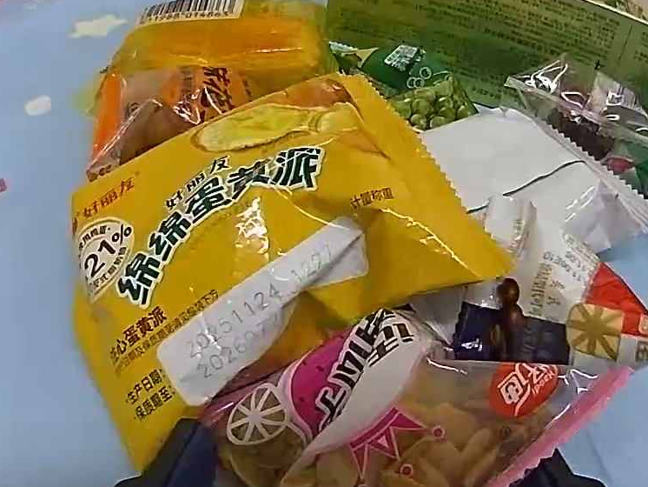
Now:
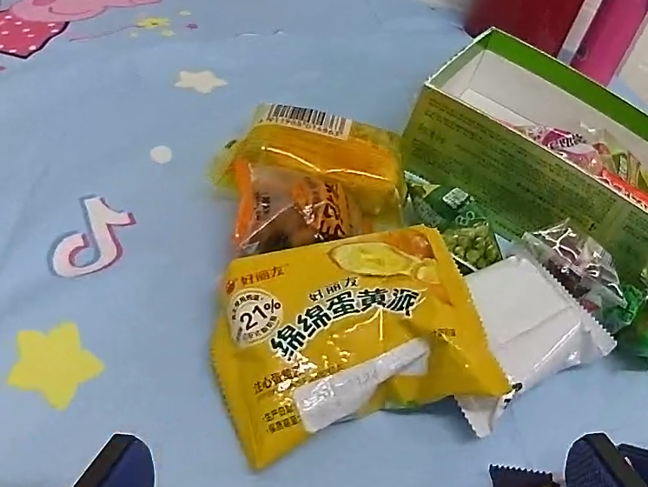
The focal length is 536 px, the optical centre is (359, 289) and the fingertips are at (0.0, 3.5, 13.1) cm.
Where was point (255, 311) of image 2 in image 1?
[102, 248]
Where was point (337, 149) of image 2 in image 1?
[229, 31]
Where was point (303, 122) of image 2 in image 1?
[182, 12]
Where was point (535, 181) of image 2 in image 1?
[507, 21]
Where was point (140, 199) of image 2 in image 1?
[12, 161]
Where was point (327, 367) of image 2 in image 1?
[195, 299]
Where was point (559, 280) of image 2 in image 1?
[568, 135]
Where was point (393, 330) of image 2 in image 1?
[288, 214]
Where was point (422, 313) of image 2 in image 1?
[332, 177]
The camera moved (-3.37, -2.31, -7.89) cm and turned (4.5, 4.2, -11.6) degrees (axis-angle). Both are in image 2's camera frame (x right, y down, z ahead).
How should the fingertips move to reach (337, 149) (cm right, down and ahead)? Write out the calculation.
Same point in image 1: (229, 31)
Lens distortion: too large to triangulate
Depth by eye ~ 27.1 cm
Right of the camera ~ -1.1 cm
Down from the camera ~ -7.3 cm
From the fingertips = (right, down, depth) - fingertips = (-1.1, -7.3, 27.1) - (0.0, 3.5, 13.1) = (-1.1, -10.8, 14.0) cm
Between the fingers? no
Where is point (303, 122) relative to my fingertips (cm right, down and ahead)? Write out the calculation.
Same point in image 1: (182, 12)
Lens distortion: too large to triangulate
Depth by eye ~ 27.2 cm
Right of the camera ~ -2.9 cm
Down from the camera ~ -8.8 cm
From the fingertips = (right, down, depth) - fingertips = (-2.9, -8.8, 27.2) - (0.0, 3.5, 13.1) = (-2.9, -12.3, 14.1) cm
Between the fingers? no
